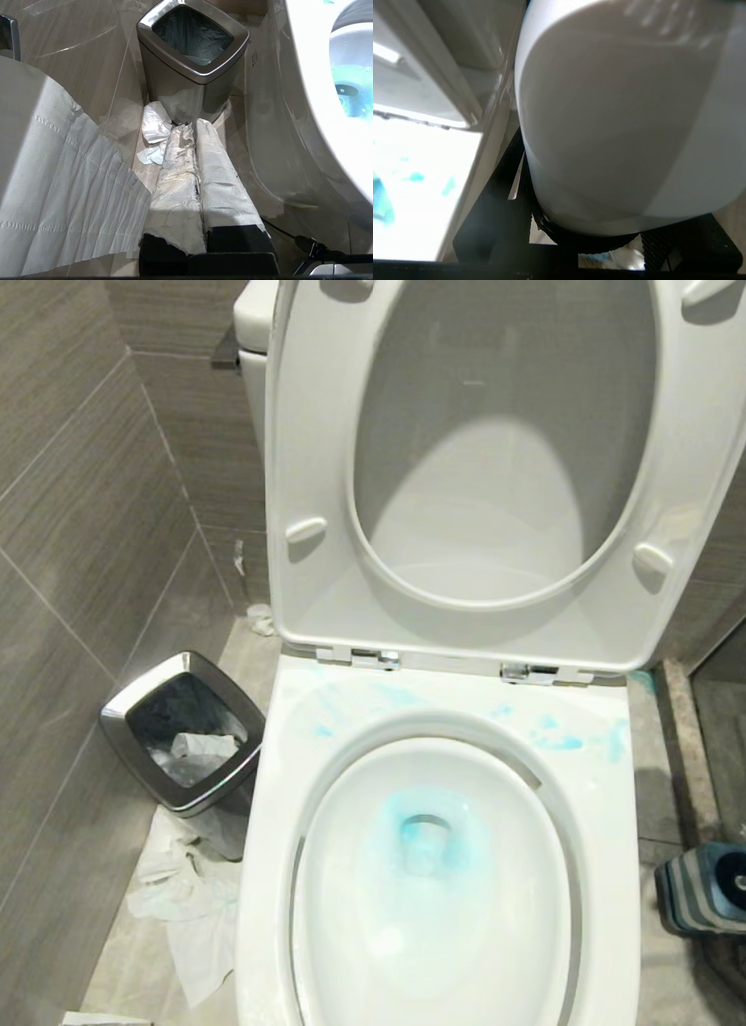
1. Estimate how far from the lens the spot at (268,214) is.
roughly 70.3 centimeters
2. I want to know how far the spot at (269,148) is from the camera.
roughly 64.3 centimeters
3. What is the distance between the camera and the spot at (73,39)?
roughly 32.3 centimeters
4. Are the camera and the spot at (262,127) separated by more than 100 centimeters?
no
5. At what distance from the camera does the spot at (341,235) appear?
roughly 69.4 centimeters
